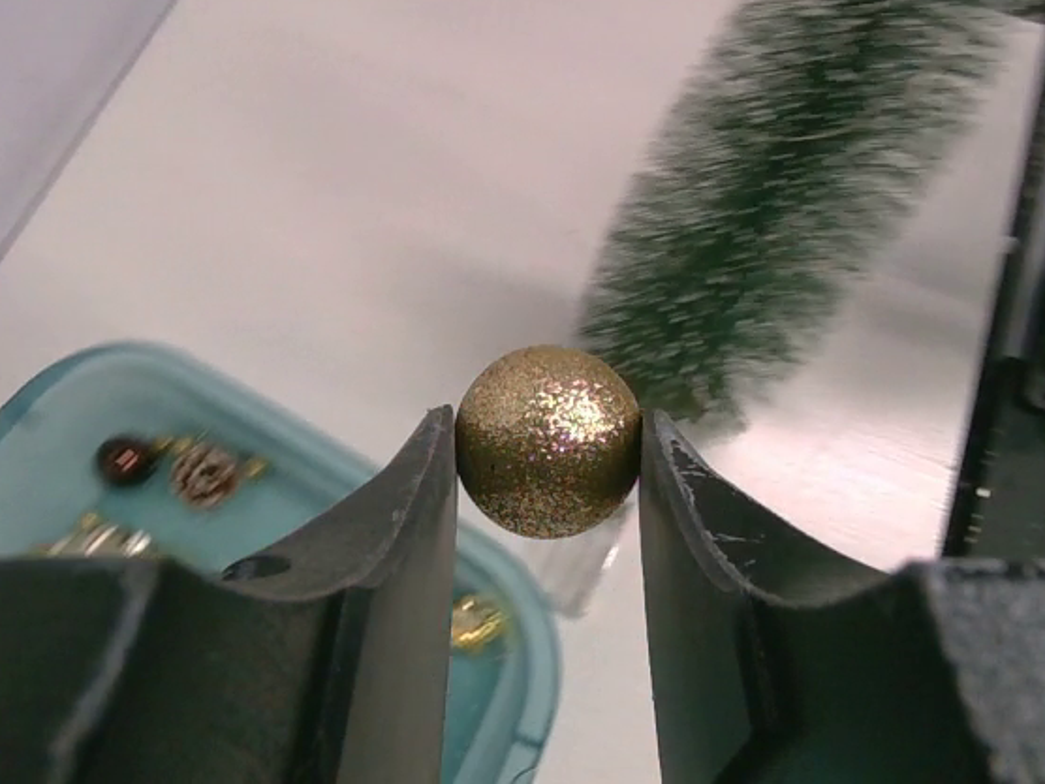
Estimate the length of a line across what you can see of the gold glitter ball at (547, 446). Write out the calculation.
Physical size ≈ 3.7 cm
Endpoints: (547, 346), (547, 538)
Apparent size = 538 − 346 = 192 px
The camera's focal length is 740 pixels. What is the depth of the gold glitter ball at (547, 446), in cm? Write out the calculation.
Distance from the camera = focal length × physical size / apparent size = 740 × 3.7 / 192 = 14.3 cm
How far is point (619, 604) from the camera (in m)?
0.461
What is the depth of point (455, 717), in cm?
44.4
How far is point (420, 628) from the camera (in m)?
0.088
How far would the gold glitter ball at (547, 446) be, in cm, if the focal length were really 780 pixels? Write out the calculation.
Distance from the camera = focal length × physical size / apparent size = 780 × 3.7 / 192 = 15.0 cm
